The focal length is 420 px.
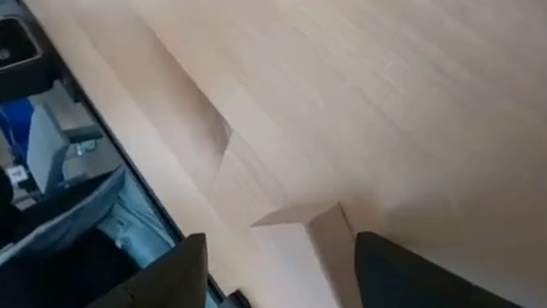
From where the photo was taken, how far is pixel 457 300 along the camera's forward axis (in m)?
0.07

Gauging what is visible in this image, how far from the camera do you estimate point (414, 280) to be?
7.8cm

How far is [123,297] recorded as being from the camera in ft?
0.22

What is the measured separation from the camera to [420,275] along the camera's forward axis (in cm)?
8.0

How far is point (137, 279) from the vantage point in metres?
0.07

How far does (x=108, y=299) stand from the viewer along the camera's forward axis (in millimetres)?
66

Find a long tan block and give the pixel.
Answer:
(305,291)

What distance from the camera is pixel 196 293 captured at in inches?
3.37

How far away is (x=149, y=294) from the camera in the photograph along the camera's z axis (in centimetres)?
6.7
